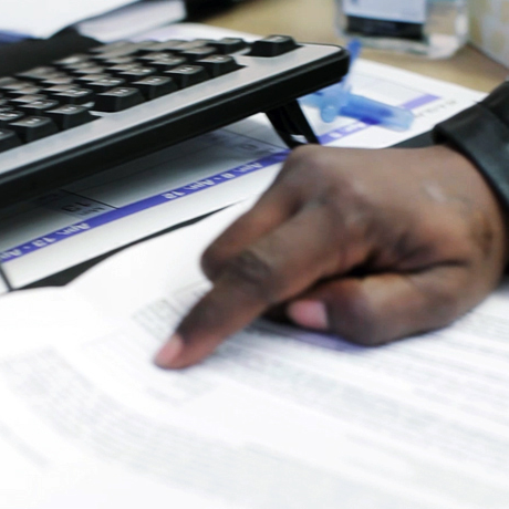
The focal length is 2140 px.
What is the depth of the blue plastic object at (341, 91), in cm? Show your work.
Edge pixels: (299, 100), (413, 118)
Physical size ~ 5.7 cm
Size in pixels = sqrt((413 - 299)**2 + (118 - 100)**2) = 115 px
Distance = focal length * physical size / size in pixels = 2140 * 5.7 / 115 = 106.1 cm
